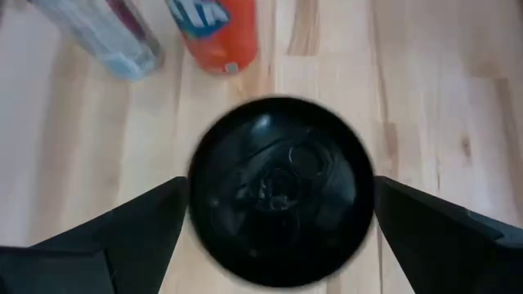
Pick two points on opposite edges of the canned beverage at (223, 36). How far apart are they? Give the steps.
Actual size ≈ 5.8 cm
Edges: (183, 36), (257, 36)
Size in the image = 257 − 183 = 74 px
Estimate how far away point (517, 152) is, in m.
0.233
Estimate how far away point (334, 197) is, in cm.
11.2
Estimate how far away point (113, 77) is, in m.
0.249
